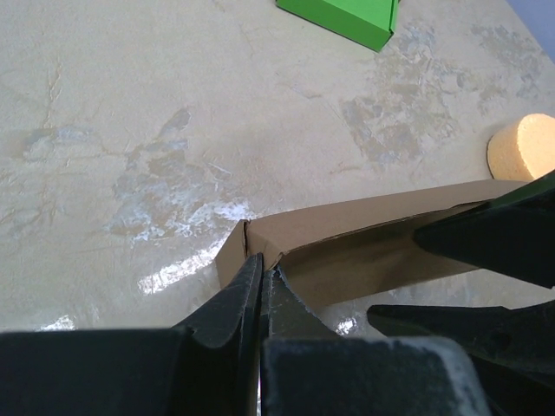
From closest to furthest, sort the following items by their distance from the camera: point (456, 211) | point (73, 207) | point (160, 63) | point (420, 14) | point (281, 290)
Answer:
point (281, 290) < point (456, 211) < point (73, 207) < point (160, 63) < point (420, 14)

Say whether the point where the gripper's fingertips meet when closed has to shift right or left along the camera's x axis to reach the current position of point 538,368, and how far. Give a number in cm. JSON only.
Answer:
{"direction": "right", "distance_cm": 7.4}

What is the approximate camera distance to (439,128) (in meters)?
0.367

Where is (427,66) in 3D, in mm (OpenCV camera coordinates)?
(170, -171, 396)

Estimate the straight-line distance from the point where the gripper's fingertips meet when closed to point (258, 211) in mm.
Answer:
125

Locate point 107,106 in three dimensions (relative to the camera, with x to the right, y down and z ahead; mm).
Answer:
(-136, -81, 260)

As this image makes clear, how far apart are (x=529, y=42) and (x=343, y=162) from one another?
15.76 inches

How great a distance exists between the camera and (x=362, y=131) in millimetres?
332

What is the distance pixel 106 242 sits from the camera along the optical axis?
0.752 feet

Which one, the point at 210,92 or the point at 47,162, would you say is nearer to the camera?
the point at 47,162

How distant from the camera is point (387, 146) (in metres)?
0.336

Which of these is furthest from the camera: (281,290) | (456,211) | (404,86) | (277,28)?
(404,86)

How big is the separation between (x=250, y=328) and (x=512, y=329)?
0.259 ft

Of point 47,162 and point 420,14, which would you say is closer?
point 47,162

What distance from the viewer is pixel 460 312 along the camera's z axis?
0.399ft

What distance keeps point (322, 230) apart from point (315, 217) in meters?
0.017

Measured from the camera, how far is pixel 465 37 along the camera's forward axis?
17.29 inches

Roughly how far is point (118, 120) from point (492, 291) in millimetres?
363

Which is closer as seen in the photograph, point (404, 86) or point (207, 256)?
point (207, 256)

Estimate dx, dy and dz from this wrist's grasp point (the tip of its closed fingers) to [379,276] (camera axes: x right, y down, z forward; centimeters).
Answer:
(6.3, 1.3, 4.3)

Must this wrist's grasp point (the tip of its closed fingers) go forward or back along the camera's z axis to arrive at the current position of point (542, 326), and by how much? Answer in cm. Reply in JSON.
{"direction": "back", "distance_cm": 5.7}

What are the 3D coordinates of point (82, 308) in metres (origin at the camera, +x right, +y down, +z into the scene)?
(-0.127, 0.062, 0.212)

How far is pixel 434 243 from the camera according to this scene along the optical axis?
0.192 m

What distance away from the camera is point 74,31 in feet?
0.890

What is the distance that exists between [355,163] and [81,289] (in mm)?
241

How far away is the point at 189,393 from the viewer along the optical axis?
0.041 m

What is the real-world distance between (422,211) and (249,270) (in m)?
0.096
